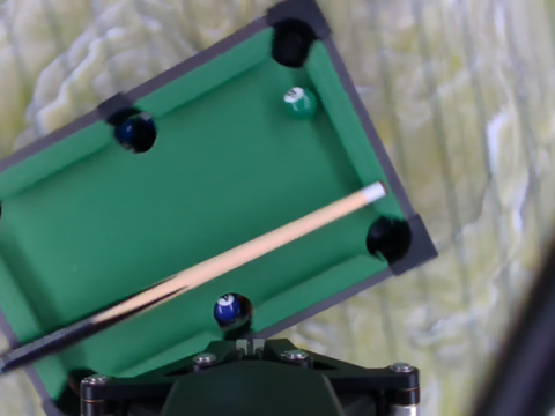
Tell me the distance from the camera to the blue ball near (228, 307). I need it in m. Round it.
Answer: Estimated at 0.46 m.
Does a 0.049 m opening suffice to grasp the pool ball near (300, 99) across its width? Answer yes or no.
Answer: Yes.
For the log: distance between the cue near (209, 269) and the blue ball near (228, 307)? I need it in m. Round it.
Answer: 0.05 m or so.
